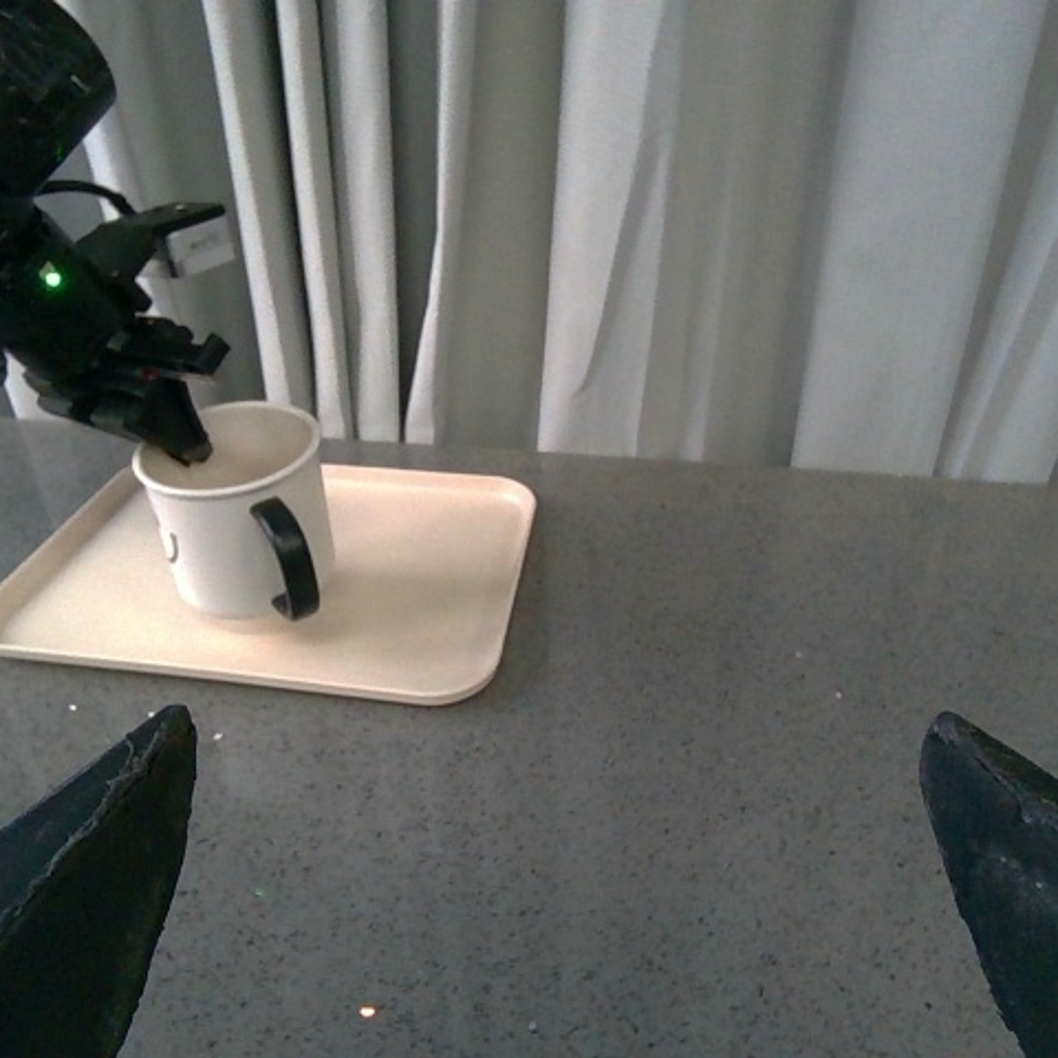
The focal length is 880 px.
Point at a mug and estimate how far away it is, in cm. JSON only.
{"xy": [245, 519], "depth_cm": 42.6}
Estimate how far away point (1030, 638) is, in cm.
48.8
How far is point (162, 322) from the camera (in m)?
0.41
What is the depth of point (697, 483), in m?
0.65
